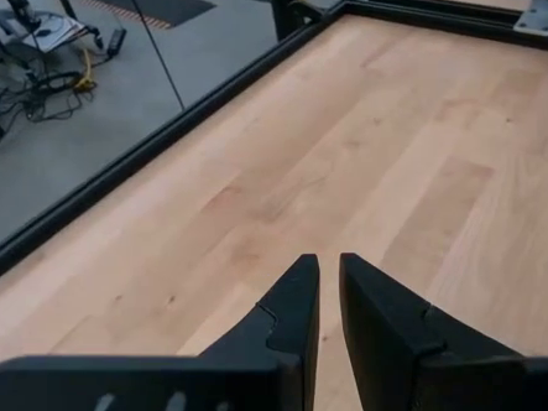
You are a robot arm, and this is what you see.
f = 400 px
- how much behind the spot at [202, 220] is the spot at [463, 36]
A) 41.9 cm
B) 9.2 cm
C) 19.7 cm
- C)
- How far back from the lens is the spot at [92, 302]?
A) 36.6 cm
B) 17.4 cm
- A)
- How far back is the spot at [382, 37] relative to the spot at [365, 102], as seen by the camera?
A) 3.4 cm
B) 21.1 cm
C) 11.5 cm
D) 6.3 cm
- C)
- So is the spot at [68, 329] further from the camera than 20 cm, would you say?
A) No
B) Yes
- B)
